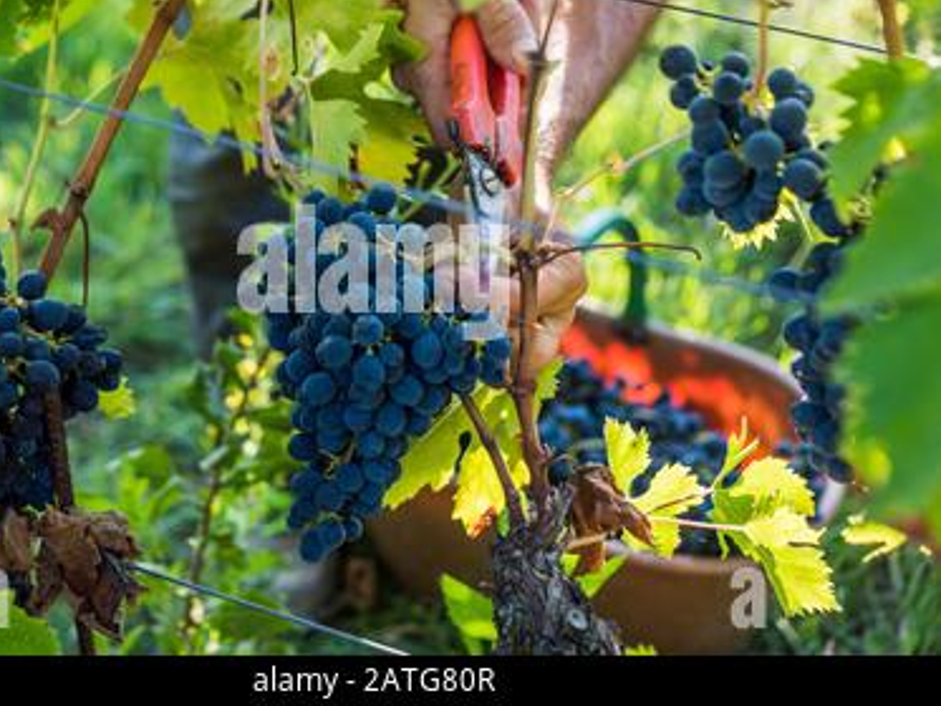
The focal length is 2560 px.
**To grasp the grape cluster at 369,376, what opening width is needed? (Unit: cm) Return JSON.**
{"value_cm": 10.5}

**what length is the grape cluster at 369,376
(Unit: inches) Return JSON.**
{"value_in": 6.6}

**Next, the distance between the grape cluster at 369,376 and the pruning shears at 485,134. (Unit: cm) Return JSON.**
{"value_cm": 19.8}

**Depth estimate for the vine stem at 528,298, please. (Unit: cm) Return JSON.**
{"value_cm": 120.7}

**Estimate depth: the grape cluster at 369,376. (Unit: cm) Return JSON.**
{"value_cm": 114.3}

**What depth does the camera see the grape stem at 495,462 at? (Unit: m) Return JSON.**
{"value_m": 1.215}

